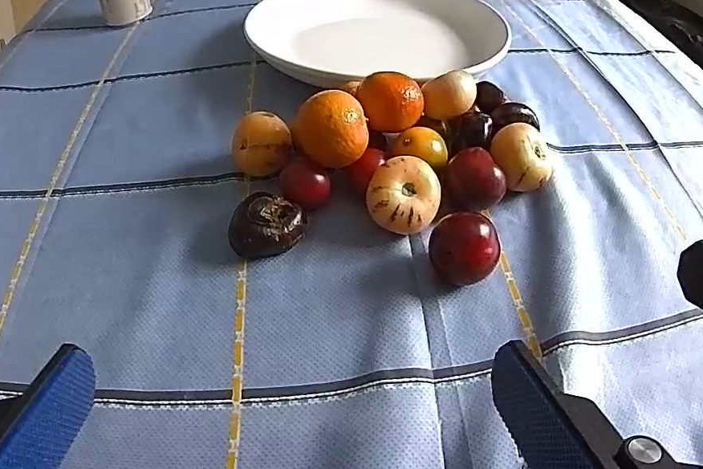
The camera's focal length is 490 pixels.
(1) So to get the white plate @ x=326, y=31 to the dark fruit @ x=268, y=223, are we moving it closer to the camera or farther from the camera?
Solution: closer
(2) To get to the dark fruit @ x=268, y=223, what vertical direction in the photo does the white plate @ x=326, y=31 need to move in?
Solution: down
(3) Does the dark fruit @ x=268, y=223 measure under 2.1 cm across? (yes/no)
Solution: No
